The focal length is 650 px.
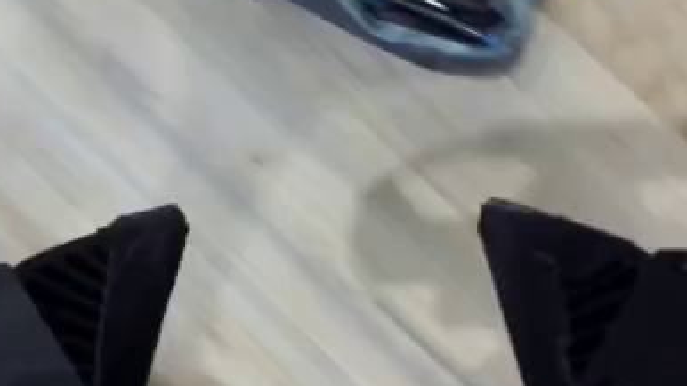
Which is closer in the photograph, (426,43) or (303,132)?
(426,43)

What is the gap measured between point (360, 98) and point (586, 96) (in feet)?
0.497

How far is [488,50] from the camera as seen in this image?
37.5 cm

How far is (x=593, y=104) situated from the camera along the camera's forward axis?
43.3 centimetres

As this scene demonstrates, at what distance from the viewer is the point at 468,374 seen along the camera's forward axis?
0.472 metres

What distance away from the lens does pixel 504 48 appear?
15.14 inches

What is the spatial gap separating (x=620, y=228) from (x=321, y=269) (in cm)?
20.8

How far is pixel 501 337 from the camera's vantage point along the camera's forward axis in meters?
0.464

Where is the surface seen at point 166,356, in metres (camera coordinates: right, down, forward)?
(-0.140, 0.130, 0.516)

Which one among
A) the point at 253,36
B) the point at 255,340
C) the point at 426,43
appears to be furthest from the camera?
the point at 255,340

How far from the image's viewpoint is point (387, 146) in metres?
0.462

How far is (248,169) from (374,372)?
177 millimetres

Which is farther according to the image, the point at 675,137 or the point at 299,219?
the point at 299,219

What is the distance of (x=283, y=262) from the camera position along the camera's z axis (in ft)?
1.601

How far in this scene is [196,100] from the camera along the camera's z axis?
19.03 inches

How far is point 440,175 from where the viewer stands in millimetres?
458

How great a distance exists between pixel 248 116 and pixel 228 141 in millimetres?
24

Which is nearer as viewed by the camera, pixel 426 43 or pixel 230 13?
pixel 426 43

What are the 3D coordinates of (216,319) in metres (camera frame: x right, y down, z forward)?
(-0.099, 0.098, 0.504)

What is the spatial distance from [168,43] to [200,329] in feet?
0.726

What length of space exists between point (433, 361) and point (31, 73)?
0.380 m

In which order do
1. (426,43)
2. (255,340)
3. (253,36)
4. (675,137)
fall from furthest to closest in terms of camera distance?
(255,340)
(253,36)
(675,137)
(426,43)

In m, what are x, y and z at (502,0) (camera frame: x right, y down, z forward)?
(0.100, -0.122, 0.409)
